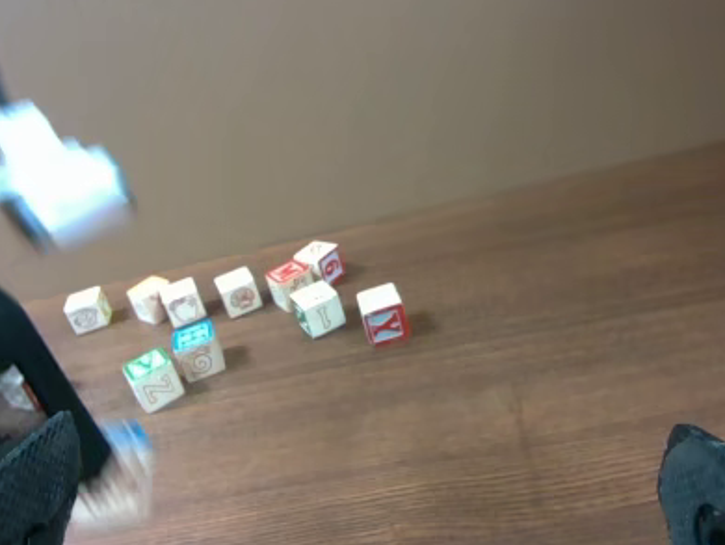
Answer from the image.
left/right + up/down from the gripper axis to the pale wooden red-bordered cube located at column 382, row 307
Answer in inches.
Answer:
right by 0.3 in and down by 6.2 in
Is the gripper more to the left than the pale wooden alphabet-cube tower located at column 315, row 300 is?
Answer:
no
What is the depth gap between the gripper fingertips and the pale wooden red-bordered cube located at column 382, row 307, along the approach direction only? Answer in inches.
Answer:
11.7 in
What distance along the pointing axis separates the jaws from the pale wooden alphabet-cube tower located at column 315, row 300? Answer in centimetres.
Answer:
32.8 cm
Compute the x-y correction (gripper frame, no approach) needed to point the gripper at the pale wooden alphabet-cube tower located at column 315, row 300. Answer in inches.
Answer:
left by 1.7 in and down by 6.7 in
